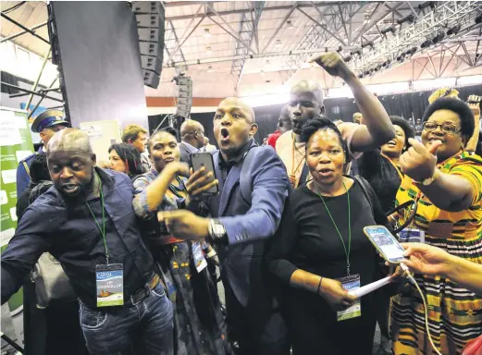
The press badge located at <356, 305> — how wide is it in reality, in centimeters? Number only.
Answer:
9
Would the white smartphone located at <385, 243> make it through a 9cm-wide passage? Answer yes or no.
Answer:
yes
Estimate the black smartphone located at <205, 164>'s real width, not how big it looks in the image. Answer in centimeters. Number only.
Answer:
7
Report the longest visible dimension of the eyeglasses located at <442, 128>. Answer in centimeters. Number only.
Answer:
13
